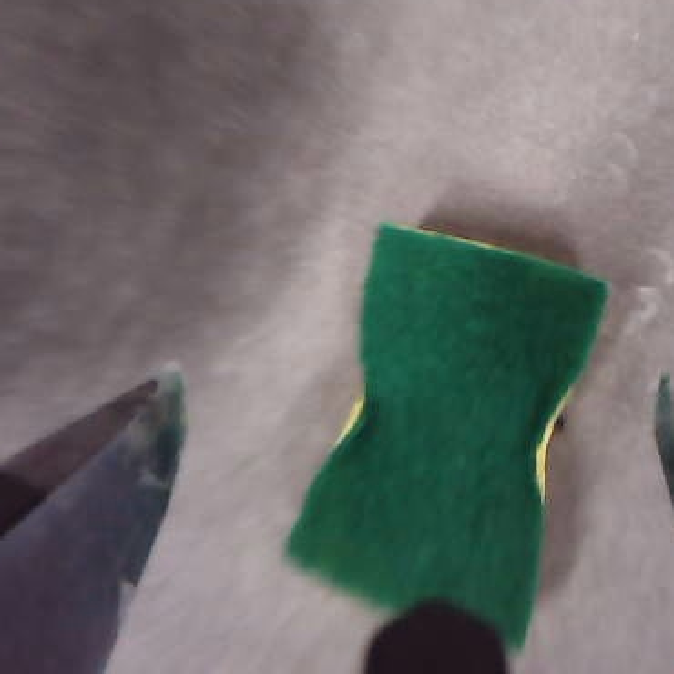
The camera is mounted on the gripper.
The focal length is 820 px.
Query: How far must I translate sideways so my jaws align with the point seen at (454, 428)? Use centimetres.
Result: Right 0.9 cm.
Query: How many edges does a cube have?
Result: Twelve edges.
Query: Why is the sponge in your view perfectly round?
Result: It isn't round; its sides curve inward at the middle.
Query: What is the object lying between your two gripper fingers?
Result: It looks like a kitchen scrubbing sponge.
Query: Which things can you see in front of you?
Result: I can see a green and yellow sponge on a greyish surface, the tips of my gripper, and a dark rounded object at the bottom edge.
